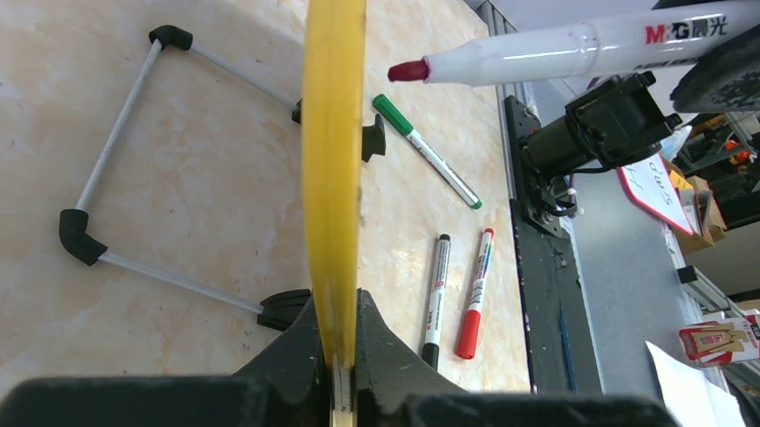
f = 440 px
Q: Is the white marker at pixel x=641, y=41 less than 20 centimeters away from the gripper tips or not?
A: Yes
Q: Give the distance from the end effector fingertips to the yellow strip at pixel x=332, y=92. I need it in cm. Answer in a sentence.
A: The separation between the fingertips and the yellow strip at pixel x=332, y=92 measures 9.8 centimeters.
